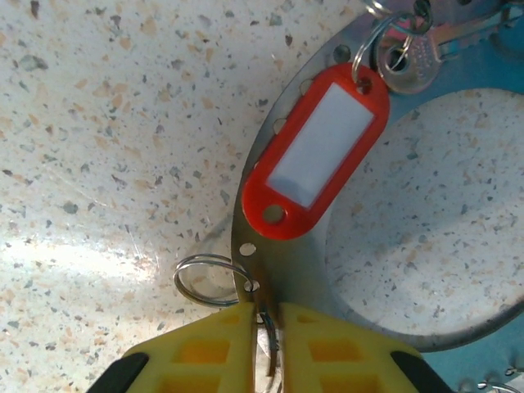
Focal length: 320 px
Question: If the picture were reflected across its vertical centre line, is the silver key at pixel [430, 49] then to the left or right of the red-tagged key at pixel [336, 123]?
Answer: left

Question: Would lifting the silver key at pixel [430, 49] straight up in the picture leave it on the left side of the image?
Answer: no

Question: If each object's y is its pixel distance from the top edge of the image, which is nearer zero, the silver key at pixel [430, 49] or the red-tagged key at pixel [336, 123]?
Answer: the silver key

